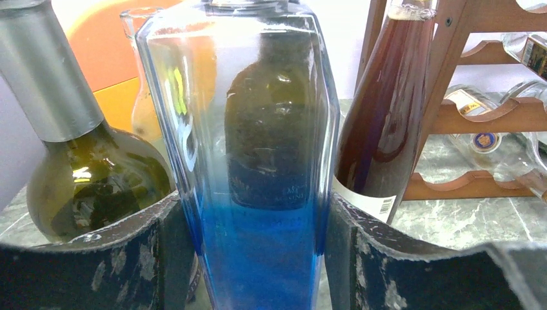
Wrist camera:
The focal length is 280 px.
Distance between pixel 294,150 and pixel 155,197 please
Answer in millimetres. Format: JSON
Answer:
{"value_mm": 104}
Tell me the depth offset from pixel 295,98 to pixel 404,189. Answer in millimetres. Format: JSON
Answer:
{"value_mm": 179}
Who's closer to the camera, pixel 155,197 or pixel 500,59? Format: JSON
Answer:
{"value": "pixel 155,197"}
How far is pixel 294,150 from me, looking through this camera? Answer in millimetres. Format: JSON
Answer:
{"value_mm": 96}
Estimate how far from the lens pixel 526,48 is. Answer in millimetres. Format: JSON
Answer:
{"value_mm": 423}
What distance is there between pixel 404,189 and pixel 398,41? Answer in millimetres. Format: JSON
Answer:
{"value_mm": 141}
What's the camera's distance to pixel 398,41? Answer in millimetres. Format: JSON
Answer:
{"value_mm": 194}
